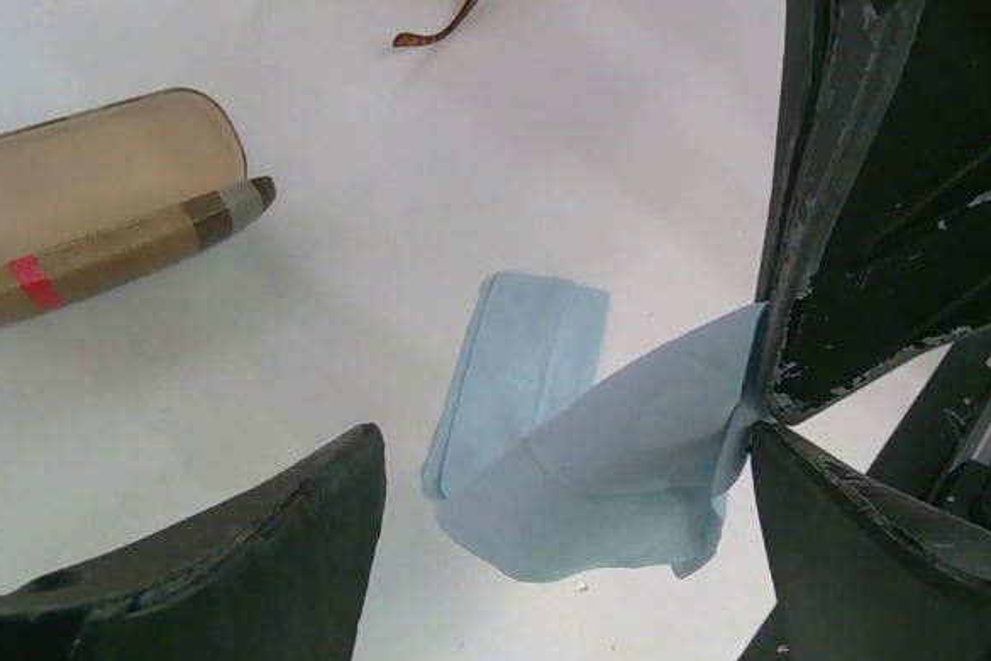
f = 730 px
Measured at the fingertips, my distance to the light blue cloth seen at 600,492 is 3.4 cm.
